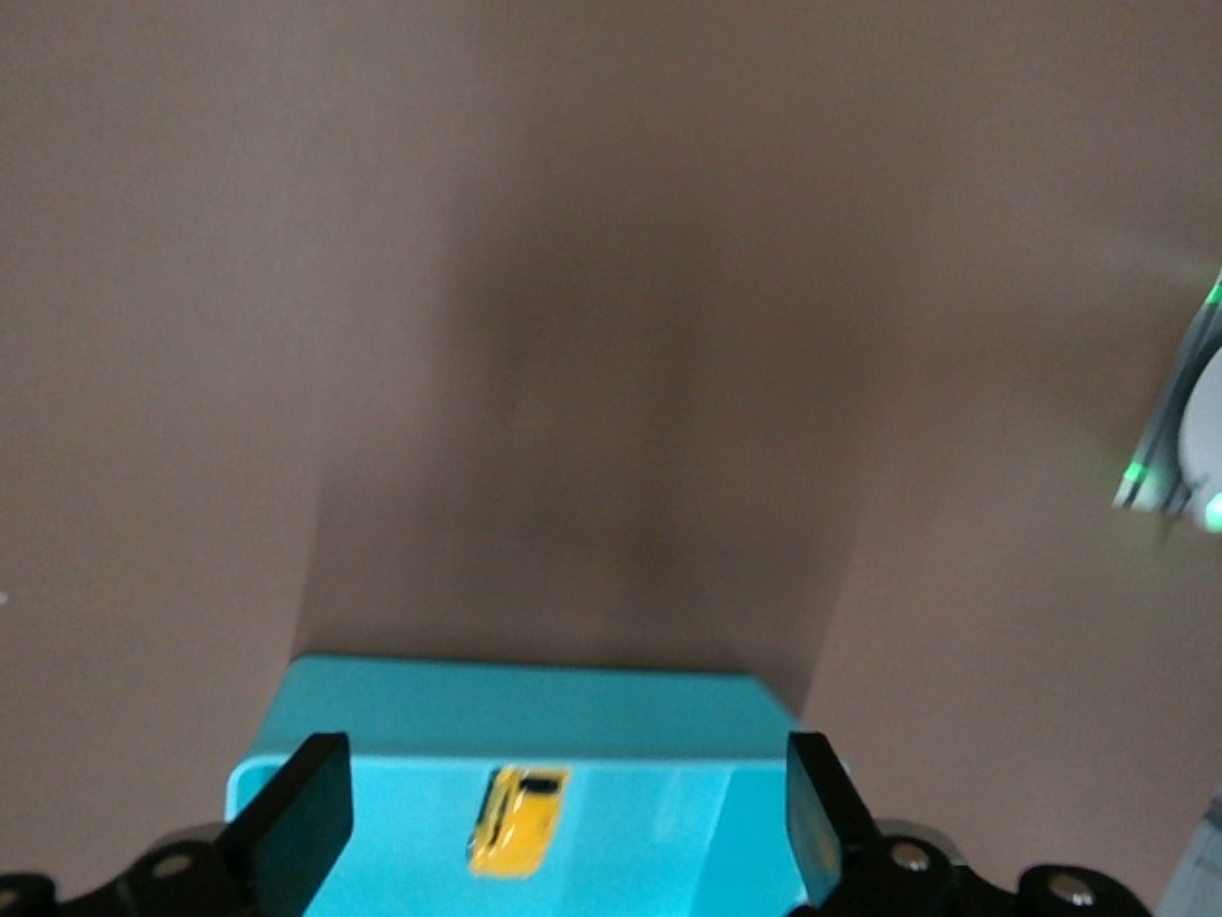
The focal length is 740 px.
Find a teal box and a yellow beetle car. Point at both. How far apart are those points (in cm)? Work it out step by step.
Teal box: pixel (535, 700), depth: about 41.8 cm
Yellow beetle car: pixel (518, 820), depth: about 46.0 cm
Gap across the image: about 9.0 cm
Depth gap = 46.0 - 41.8 = 4.2 cm
Distance = sqrt(gap across the image^2 + depth gap^2) = sqrt(9.0^2 + 4.2^2) = 9.9 cm
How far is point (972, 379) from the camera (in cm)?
47.8
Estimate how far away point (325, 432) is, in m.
0.386
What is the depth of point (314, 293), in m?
0.365
